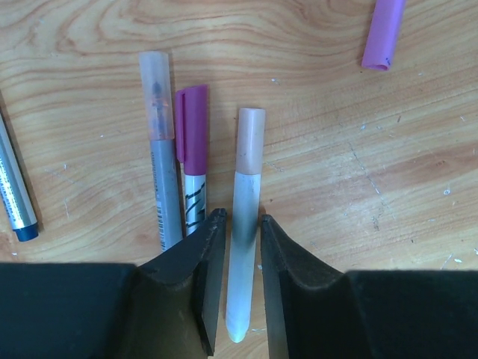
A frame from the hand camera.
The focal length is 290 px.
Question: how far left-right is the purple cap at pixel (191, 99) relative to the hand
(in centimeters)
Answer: left by 2.3 cm

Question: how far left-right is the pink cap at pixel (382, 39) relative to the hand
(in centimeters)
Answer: right by 6.0 cm

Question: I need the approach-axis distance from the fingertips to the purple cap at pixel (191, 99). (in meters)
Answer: 0.030 m

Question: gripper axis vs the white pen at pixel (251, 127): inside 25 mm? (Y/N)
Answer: N

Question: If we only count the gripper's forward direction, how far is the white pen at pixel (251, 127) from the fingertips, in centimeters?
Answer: 2.4 cm

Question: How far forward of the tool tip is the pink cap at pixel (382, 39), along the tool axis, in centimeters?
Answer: 4.7 cm

